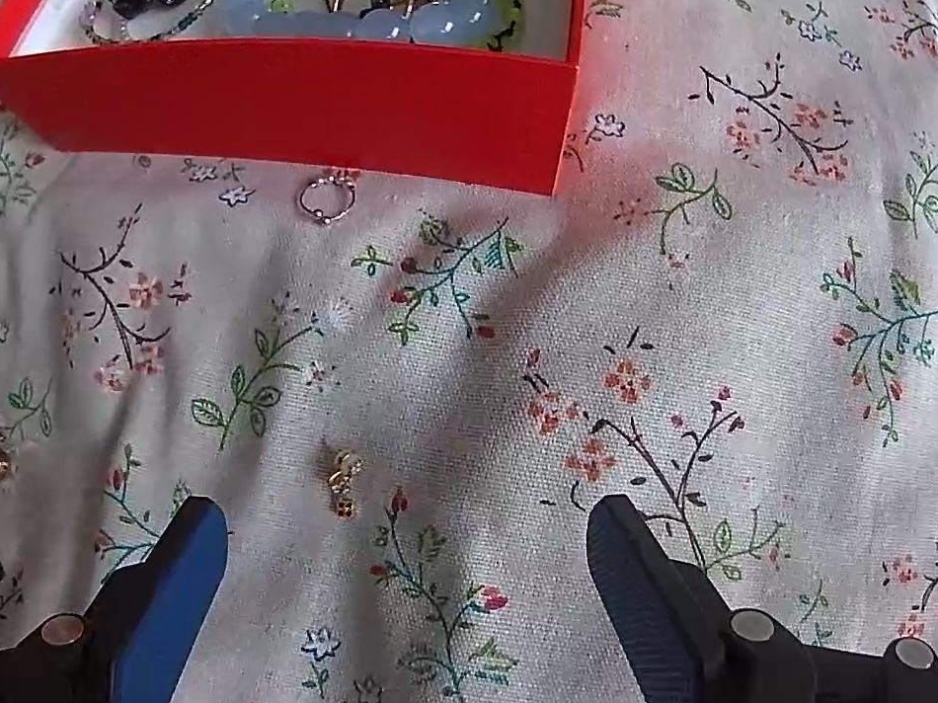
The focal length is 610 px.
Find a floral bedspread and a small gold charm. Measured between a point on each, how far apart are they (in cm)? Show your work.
Floral bedspread: pixel (865, 285), depth ≈ 13.8 cm
Small gold charm: pixel (350, 464), depth ≈ 15.1 cm
Gap in the image plane ≈ 15.3 cm
Depth gap = 15.1 - 13.8 = 1.3 cm
Total distance = sqrt(gap in the image plane^2 + depth gap^2) = sqrt(15.3^2 + 1.3^2) = 15.4 cm
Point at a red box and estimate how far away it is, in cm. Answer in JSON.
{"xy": [328, 103], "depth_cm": 14.0}
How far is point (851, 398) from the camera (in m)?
0.132
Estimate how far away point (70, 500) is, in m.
0.157
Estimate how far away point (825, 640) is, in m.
0.117
